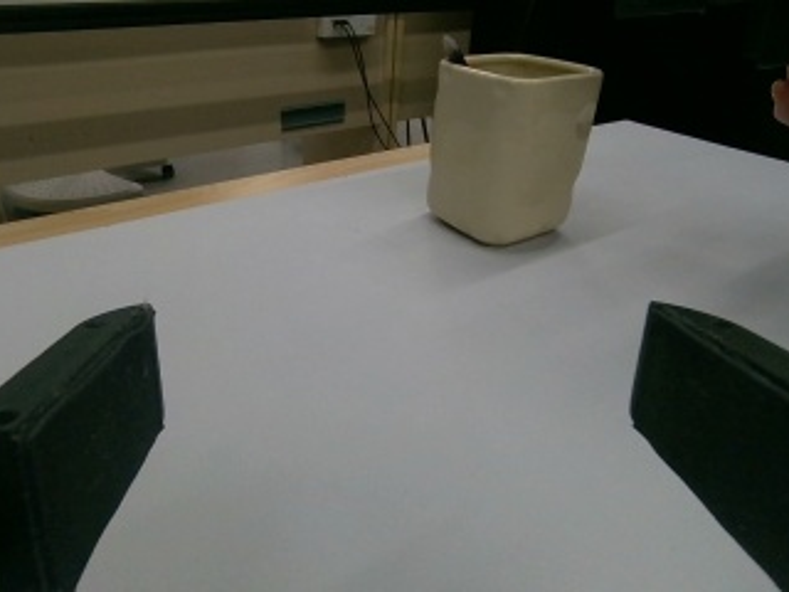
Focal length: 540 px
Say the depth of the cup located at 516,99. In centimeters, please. Approx. 29.9 centimeters.
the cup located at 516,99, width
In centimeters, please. Approx. 9.6 centimeters.
